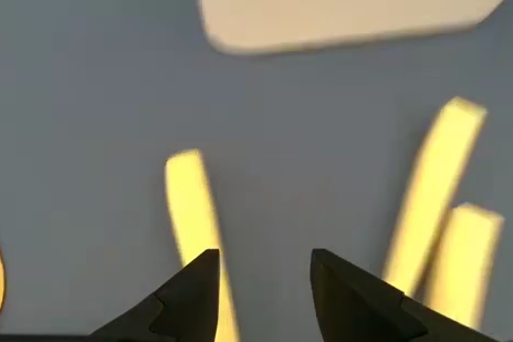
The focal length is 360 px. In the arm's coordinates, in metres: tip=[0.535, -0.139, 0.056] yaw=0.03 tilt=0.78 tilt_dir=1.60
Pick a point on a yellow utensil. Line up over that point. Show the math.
Yellow utensil: at (189, 200)
Spot straight below the gripper: (254, 294)
Offset right in the image ≈ -0.030 m
Offset up in the image ≈ 0.040 m
Image right, in the arm's axes = (cos(yaw), sin(yaw)) = (cos(0.03), sin(0.03)) = (1.000, 0.030)
Image up, in the arm's axes = (-sin(yaw), cos(yaw)) = (-0.030, 1.000)
Move = offset right * image right + offset up * image up = -0.030 * (1.000, 0.030) + 0.040 * (-0.030, 1.000) = (-0.031, 0.039) m
Target = tip + move = (0.535, -0.139) + (-0.031, 0.039) = (0.504, -0.100) m
Length of the move = sqrt((-0.031)^2 + 0.039^2) = 0.050 m
Already lined up (within 0.02 m)? 0.050 >= 0.02, so no
